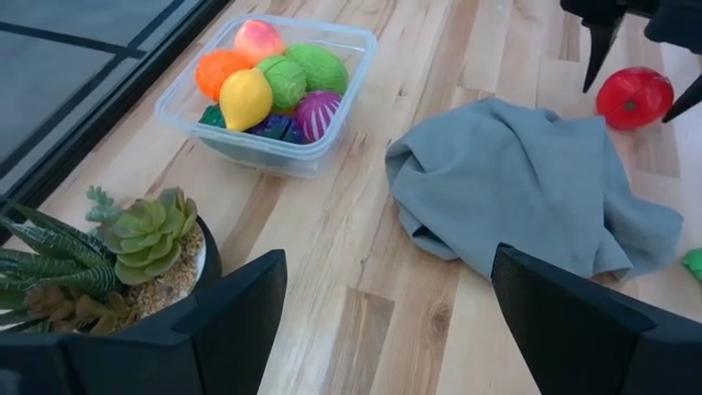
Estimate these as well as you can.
Input: Compute the depth of the surface at [388, 267] in camera coordinates. (in cm) Reply in plain English.
Output: Looks like 29.5 cm.
Input: Compute the depth of the surface at [588, 106] in camera coordinates. (in cm) Reply in plain English.
Output: Looks like 37.9 cm.
Input: Compute the depth of the surface at [61, 33] in camera coordinates. (in cm) Reply in plain English.
Output: Looks like 206.9 cm.
Input: Compute the depth of the crumpled grey cloth at [527, 188] in camera coordinates. (in cm) Reply in plain English.
Output: Looks like 27.4 cm.
Input: Compute the depth of the surface at [678, 151] in camera coordinates. (in cm) Reply in plain English.
Output: Looks like 34.1 cm.
Input: Compute the depth of the surface at [67, 19] in camera coordinates. (in cm) Reply in plain English.
Output: Looks like 215.3 cm.
Input: Guess how far the surface at [577, 20] is from the lens. (in cm) Reply in plain English.
Output: I'd say 46.2 cm.
